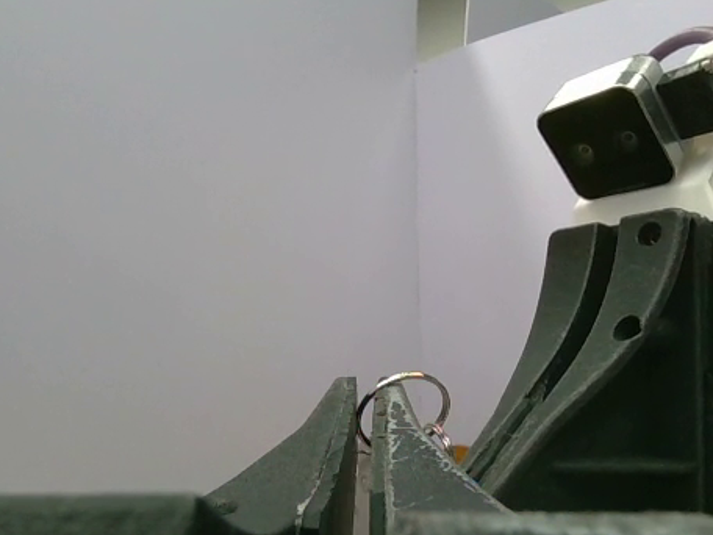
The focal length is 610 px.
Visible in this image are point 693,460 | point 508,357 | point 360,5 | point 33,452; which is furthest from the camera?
point 360,5

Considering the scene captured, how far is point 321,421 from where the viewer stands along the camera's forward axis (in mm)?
110

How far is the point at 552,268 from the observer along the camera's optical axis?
205 mm

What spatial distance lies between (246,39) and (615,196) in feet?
2.124

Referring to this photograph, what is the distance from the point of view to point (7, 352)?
561mm

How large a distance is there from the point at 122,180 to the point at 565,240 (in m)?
0.546

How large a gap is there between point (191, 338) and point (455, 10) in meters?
2.560

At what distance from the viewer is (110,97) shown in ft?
2.105

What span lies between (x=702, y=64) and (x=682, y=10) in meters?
0.685

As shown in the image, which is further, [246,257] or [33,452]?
[246,257]

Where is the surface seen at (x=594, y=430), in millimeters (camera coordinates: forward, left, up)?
(162, -66, -45)

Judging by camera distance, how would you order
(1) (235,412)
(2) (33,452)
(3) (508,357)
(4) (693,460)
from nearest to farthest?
1. (4) (693,460)
2. (2) (33,452)
3. (1) (235,412)
4. (3) (508,357)

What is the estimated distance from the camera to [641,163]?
207mm

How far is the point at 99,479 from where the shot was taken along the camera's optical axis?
607 mm

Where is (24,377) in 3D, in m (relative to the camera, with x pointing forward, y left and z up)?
(0.570, 0.302, -0.101)

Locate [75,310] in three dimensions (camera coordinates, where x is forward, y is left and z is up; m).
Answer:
(0.606, 0.271, -0.042)

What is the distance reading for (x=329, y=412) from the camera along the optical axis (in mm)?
116

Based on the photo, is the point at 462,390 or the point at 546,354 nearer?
the point at 546,354

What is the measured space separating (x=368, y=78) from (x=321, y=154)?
0.166 metres

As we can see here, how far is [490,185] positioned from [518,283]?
15.8cm

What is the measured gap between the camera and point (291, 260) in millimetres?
802

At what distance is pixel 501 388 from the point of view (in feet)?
2.827

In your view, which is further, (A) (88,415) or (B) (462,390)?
(B) (462,390)
